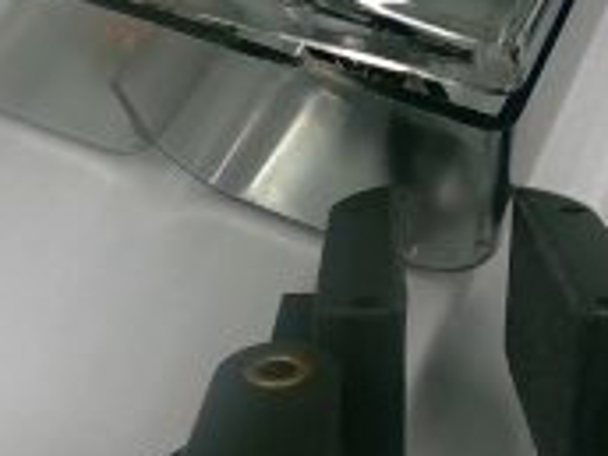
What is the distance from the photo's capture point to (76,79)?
0.126m

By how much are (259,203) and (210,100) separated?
2.9 cm

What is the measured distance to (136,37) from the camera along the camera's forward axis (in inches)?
4.05

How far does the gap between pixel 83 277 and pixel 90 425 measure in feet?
0.087

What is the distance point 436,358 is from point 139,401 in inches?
1.85

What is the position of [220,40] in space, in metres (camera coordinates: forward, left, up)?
(0.094, 0.009, 0.022)

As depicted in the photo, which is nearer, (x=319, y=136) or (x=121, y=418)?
(x=319, y=136)

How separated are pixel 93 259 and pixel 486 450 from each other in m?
0.074

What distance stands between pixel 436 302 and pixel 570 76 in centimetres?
5.2

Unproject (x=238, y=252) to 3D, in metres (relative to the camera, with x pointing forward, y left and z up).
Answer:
(0.134, 0.011, -0.004)

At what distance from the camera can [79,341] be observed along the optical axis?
0.131 meters

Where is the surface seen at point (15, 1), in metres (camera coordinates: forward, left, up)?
(0.111, 0.038, 0.030)

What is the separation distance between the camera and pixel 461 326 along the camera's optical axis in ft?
0.380

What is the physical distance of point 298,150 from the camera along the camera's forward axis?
104 mm

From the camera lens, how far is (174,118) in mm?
120

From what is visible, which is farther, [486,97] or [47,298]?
[47,298]

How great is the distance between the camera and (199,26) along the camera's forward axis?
0.314ft

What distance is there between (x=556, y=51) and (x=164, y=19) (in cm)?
4.7

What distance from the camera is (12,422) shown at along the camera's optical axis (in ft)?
0.412

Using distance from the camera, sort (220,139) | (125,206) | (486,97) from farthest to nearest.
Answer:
(125,206) > (220,139) > (486,97)

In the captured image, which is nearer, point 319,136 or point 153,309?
point 319,136

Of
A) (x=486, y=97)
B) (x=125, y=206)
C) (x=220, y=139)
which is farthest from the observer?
(x=125, y=206)

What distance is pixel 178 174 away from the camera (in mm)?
144
